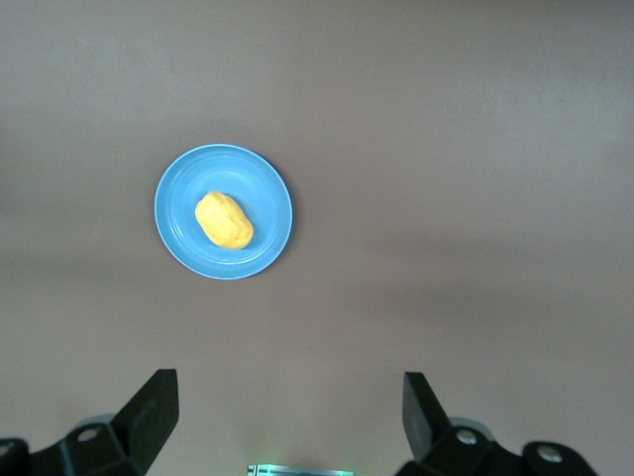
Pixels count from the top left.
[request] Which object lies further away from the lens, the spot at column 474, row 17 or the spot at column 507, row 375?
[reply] spot at column 507, row 375
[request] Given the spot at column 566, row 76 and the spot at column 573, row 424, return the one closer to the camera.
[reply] spot at column 566, row 76
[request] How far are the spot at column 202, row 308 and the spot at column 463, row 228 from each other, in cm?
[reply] 42.2
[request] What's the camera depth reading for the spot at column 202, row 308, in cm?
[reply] 60.7
